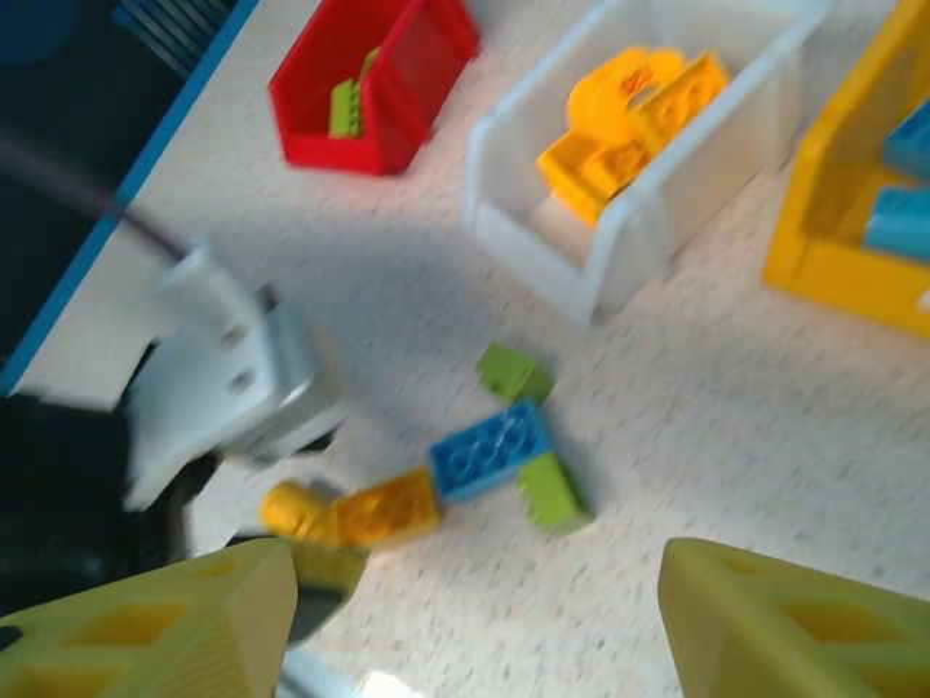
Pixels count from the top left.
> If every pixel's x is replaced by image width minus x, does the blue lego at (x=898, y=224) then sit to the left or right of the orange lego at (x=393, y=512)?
Left.
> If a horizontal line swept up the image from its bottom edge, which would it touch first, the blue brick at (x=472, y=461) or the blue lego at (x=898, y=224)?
The blue brick.
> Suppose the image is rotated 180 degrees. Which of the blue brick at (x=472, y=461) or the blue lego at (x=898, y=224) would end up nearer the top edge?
The blue brick.
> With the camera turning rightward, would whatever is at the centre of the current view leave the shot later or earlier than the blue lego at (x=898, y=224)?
Earlier.
